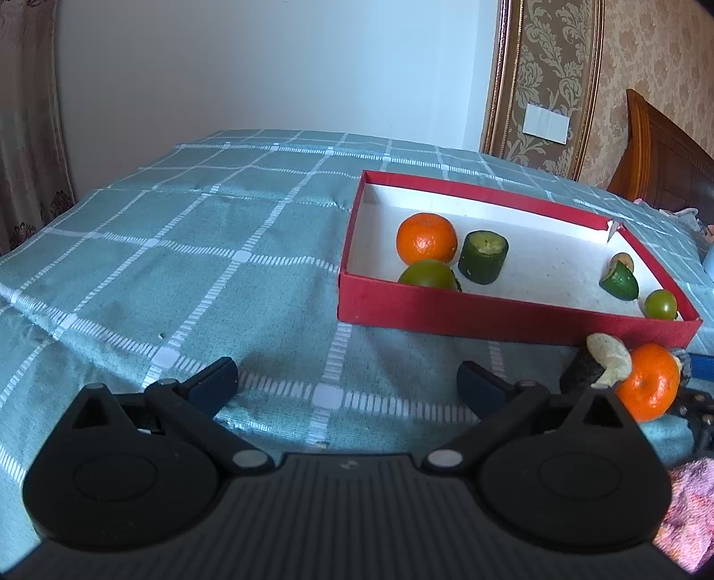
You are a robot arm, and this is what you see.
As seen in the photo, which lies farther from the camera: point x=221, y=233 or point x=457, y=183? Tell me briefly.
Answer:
Depth comparison of point x=221, y=233 and point x=457, y=183: the farther is point x=457, y=183.
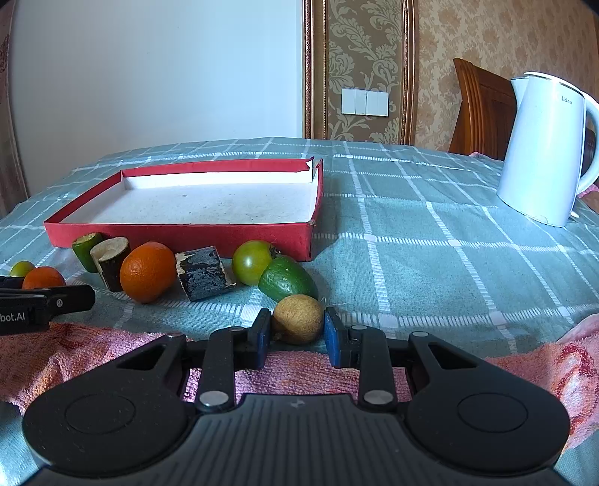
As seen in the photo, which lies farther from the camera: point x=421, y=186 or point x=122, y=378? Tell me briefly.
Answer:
Depth comparison of point x=421, y=186 and point x=122, y=378: the farther is point x=421, y=186.
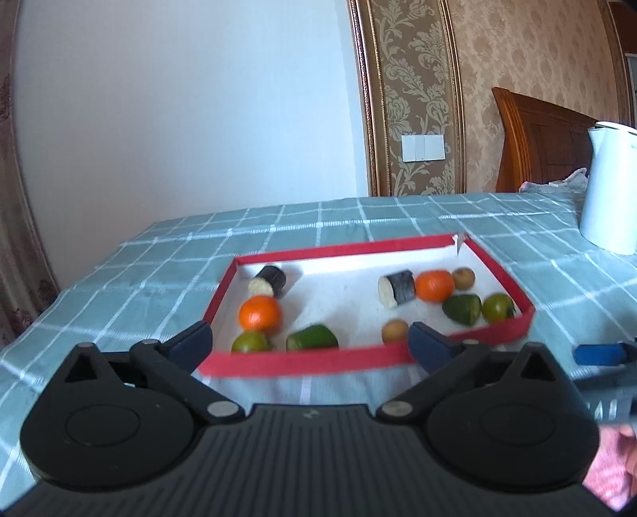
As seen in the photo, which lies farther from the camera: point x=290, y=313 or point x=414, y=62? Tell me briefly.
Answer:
Depth comparison of point x=290, y=313 and point x=414, y=62: the farther is point x=414, y=62.
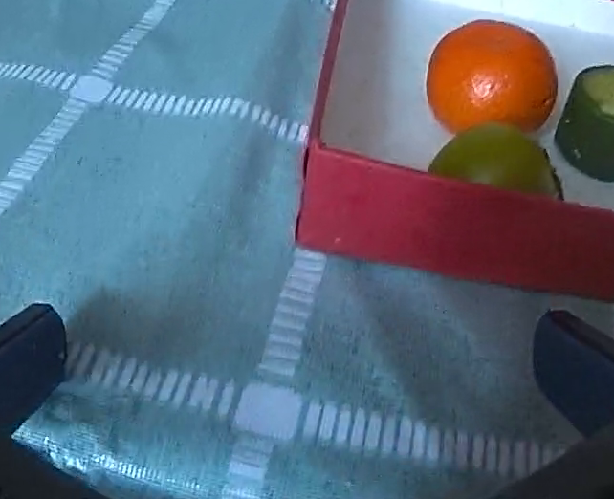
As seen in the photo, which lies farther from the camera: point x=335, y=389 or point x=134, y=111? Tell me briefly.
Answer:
Depth comparison of point x=335, y=389 and point x=134, y=111: the farther is point x=134, y=111.
